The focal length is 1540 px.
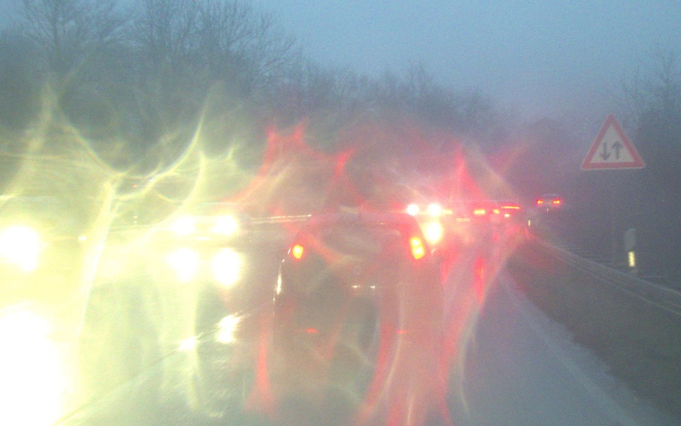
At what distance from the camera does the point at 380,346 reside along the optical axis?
13.7 meters

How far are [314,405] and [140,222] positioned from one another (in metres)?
39.2

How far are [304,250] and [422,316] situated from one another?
1249 mm

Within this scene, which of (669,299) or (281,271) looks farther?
(669,299)

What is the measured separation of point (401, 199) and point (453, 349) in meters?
1.41

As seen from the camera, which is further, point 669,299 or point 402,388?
point 669,299

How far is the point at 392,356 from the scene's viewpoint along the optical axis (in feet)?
44.9

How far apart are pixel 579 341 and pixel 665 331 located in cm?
256

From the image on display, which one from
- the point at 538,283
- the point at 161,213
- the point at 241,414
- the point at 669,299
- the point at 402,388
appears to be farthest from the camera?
the point at 161,213

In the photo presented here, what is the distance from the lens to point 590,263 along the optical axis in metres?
20.1

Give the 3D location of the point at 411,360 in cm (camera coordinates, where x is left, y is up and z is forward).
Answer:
(-63, -130, 1372)

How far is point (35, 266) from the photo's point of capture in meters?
26.2

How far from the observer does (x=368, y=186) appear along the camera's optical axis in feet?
45.0

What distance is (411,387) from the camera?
13.6 meters

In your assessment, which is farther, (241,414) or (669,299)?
(669,299)

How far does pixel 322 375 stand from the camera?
13680 mm

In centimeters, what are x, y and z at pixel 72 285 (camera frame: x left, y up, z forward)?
(456, -123, 2630)

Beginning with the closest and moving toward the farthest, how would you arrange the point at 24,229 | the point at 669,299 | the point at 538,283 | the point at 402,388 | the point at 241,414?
the point at 241,414, the point at 402,388, the point at 669,299, the point at 538,283, the point at 24,229

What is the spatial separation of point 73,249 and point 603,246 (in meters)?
10.1

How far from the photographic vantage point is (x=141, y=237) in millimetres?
52093

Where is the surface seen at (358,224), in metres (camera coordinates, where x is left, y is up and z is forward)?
(-0.16, -0.10, 14.06)

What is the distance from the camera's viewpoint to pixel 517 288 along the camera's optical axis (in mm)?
20149

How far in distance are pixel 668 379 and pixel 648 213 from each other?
5192 mm
